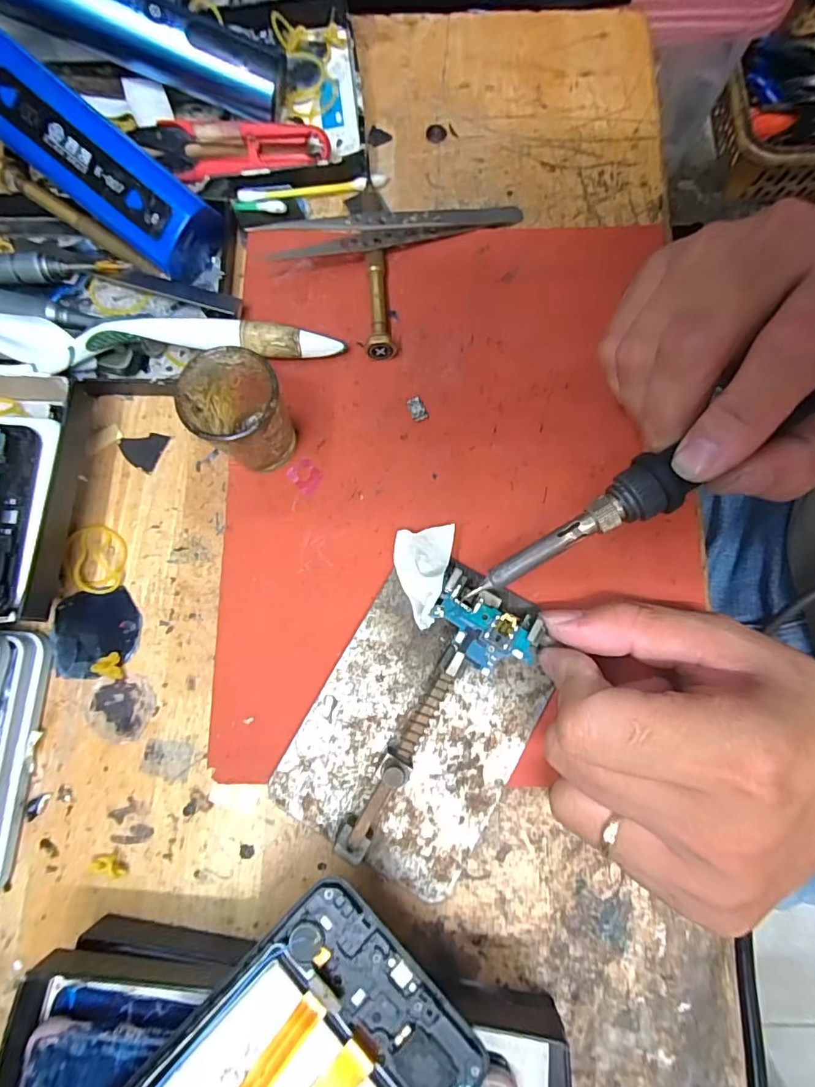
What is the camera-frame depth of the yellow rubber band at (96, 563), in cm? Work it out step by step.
Edges: (96, 524), (96, 594)
True size across the line of sight ≈ 3.1 cm
Size in the image = 594 - 524 = 70 px
Focal length ≈ 490 px
Depth = focal length × true size / size in the image = 490 × 3.1 / 70 = 21.7 cm
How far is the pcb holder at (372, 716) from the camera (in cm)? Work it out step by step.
Edges: (514, 658), (382, 876)
True size across the line of sight ≈ 9.8 cm
Size in the image = √((514 - 382)² + (876 - 658)²) = 255 px
Depth = focal length × true size / size in the image = 490 × 9.8 / 255 = 18.8 cm
